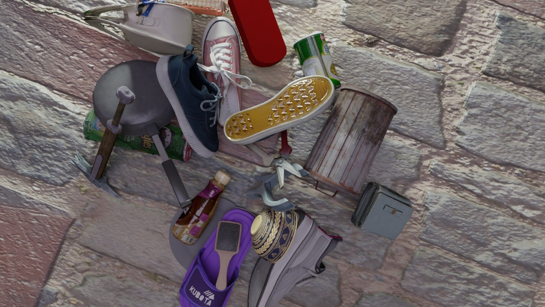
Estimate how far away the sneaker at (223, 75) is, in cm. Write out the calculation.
Edge pixels: (211, 19), (236, 113)
Physical size across the view ~ 20.1 cm
Size in the image = sqrt((236 - 211)**2 + (113 - 19)**2) = 97 px
Focal length ~ 390 px
Distance from the camera = focal length * physical size / size in the image = 390 * 20.1 / 97 = 80.8 cm
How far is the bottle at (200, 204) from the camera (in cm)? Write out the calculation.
Edge pixels: (225, 172), (180, 241)
Physical size across the view ~ 17.4 cm
Size in the image = sqrt((225 - 180)**2 + (241 - 172)**2) = 82 px
Distance from the camera = focal length * physical size / size in the image = 390 * 17.4 / 82 = 82.8 cm
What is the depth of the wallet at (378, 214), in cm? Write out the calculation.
Edge pixels: (359, 200), (406, 223)
Physical size across the view ~ 10.7 cm
Size in the image = sqrt((406 - 359)**2 + (223 - 200)**2) = 52 px
Distance from the camera = focal length * physical size / size in the image = 390 * 10.7 / 52 = 80.2 cm
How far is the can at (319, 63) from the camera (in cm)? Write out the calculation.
Edge pixels: (315, 31), (335, 88)
Physical size across the view ~ 12.6 cm
Size in the image = sqrt((335 - 315)**2 + (88 - 31)**2) = 60 px
Distance from the camera = focal length * physical size / size in the image = 390 * 12.6 / 60 = 81.9 cm
